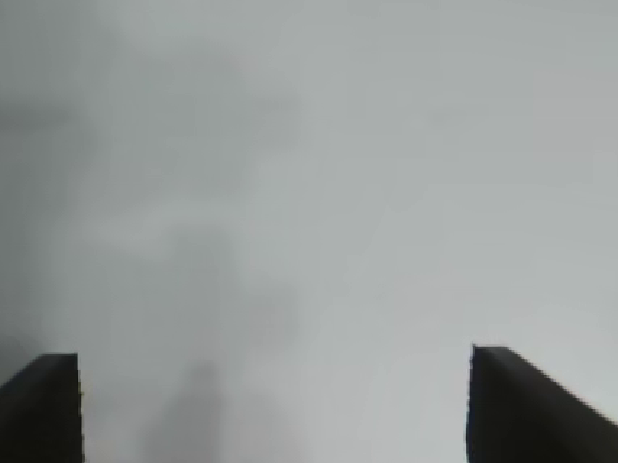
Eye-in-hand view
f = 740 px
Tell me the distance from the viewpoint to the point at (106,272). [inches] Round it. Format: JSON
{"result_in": 12}
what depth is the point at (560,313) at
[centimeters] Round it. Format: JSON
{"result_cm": 31}
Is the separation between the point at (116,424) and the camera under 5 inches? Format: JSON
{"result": false}
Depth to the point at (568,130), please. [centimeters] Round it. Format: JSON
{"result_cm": 34}
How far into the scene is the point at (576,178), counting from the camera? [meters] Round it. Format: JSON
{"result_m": 0.33}
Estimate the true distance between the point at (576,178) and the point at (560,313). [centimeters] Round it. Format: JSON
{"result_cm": 6}
